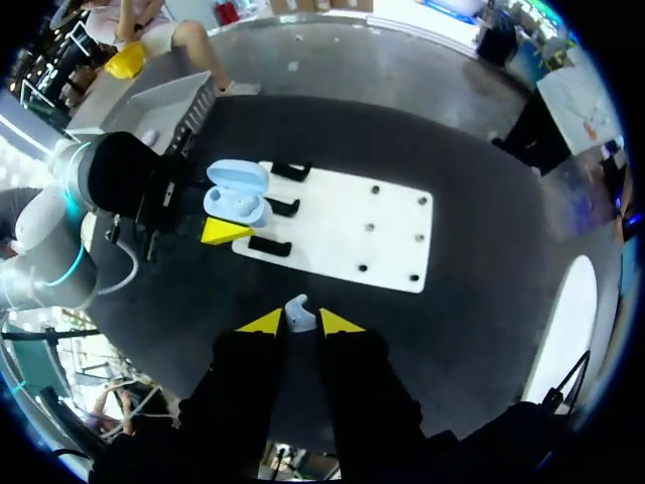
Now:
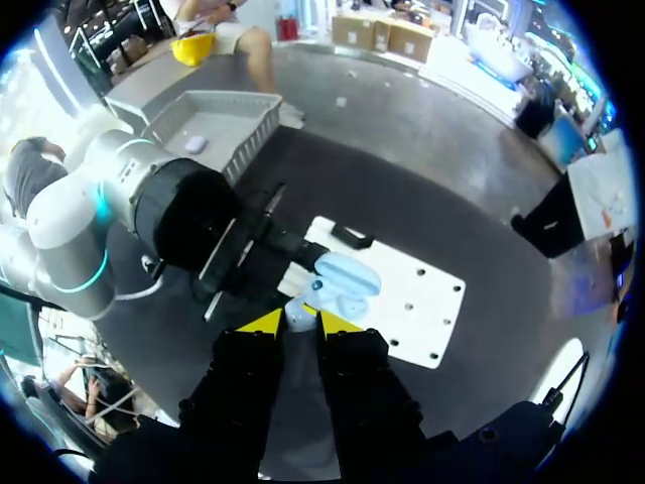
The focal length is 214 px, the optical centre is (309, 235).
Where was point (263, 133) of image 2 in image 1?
[201, 107]
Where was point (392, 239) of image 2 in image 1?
[337, 164]
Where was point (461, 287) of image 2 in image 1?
[427, 199]
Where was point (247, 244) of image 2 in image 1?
[168, 186]
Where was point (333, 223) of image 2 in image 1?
[273, 163]
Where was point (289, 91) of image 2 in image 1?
[241, 69]
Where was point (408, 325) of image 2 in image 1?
[374, 247]
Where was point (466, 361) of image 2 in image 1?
[456, 281]
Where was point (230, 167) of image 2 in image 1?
[176, 144]
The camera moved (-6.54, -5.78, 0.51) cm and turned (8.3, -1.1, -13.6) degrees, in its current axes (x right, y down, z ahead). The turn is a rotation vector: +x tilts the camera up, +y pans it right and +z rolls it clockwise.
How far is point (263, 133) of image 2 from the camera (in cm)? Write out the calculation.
Same point in image 1: (201, 107)
Lens distortion: too large to triangulate
Depth ≈ 39.1 cm
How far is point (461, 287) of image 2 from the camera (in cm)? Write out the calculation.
Same point in image 1: (427, 199)
Lens distortion: too large to triangulate
Depth ≈ 29.3 cm
